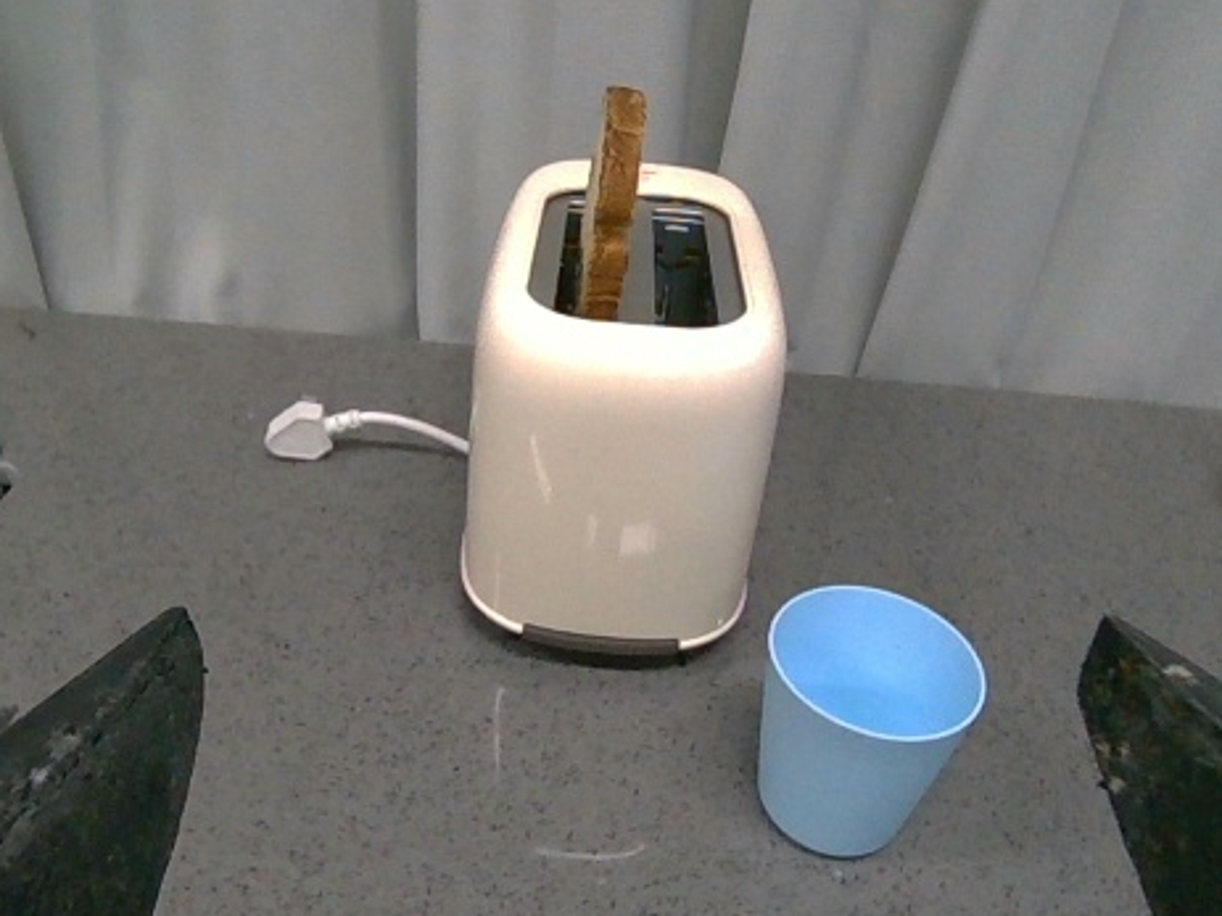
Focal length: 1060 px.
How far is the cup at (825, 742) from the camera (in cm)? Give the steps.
Physical size ≈ 10.1 cm
Opposite edges: (773, 820), (917, 605)
Size in the image = √((917 - 773)² + (820 - 605)²) = 259 px
Depth = focal length · physical size / size in the image = 1060 · 10.1 / 259 = 41.3 cm
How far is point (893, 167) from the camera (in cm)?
65.7
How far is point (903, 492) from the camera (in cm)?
62.1
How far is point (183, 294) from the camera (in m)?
0.754
